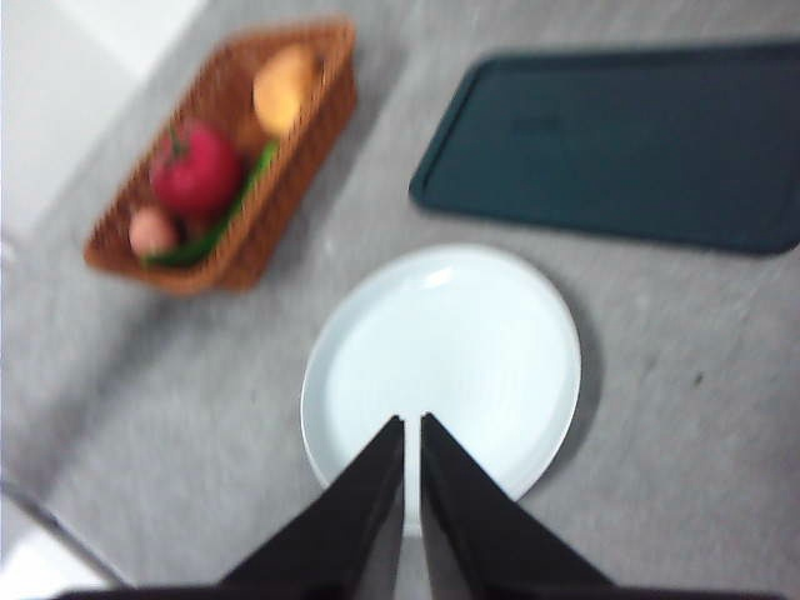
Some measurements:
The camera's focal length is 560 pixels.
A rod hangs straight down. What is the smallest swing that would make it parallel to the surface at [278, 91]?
62°.

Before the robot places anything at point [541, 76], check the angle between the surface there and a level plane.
1°.

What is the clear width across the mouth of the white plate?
17.5 centimetres.

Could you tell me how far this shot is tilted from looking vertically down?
39°.

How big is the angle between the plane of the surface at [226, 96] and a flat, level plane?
86°.

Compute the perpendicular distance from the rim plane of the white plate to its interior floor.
1.5 centimetres.

